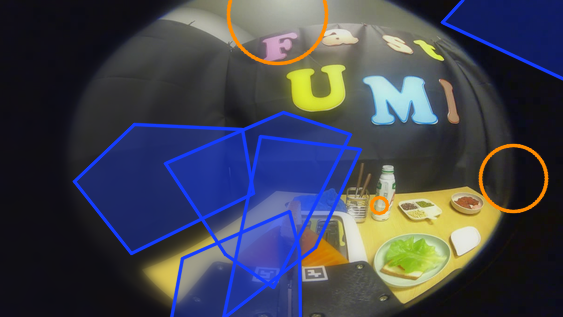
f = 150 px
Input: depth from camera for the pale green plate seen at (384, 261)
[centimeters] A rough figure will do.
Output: 19 cm
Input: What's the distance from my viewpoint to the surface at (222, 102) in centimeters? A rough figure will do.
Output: 91 cm
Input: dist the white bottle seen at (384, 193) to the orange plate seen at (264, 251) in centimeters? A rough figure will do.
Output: 44 cm
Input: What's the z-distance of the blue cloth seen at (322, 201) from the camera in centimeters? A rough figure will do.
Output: 48 cm
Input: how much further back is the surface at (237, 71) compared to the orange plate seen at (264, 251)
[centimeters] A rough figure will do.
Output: 79 cm
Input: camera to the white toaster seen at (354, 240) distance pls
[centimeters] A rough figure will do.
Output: 14 cm
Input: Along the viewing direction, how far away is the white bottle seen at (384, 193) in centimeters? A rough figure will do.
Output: 38 cm
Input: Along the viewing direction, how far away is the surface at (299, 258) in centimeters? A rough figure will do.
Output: 8 cm
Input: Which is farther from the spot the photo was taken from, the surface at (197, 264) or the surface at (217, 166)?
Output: the surface at (217, 166)
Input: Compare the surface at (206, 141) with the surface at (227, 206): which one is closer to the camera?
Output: the surface at (206, 141)
